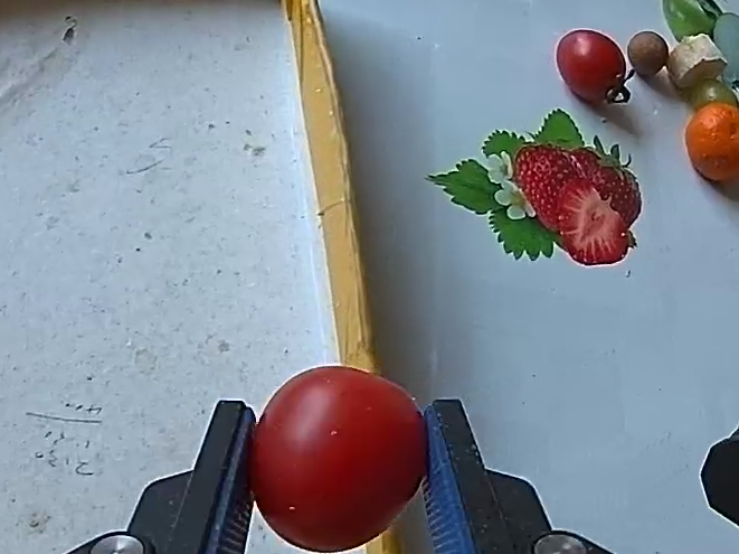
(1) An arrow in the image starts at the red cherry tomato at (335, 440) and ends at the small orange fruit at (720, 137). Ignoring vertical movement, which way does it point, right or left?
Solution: right
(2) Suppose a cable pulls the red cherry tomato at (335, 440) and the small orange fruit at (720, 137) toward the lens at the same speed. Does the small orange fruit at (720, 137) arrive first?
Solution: no
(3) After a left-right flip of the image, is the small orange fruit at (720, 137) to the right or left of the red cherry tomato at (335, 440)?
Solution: left
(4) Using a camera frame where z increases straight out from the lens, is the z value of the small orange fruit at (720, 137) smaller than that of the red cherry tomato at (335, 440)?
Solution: no
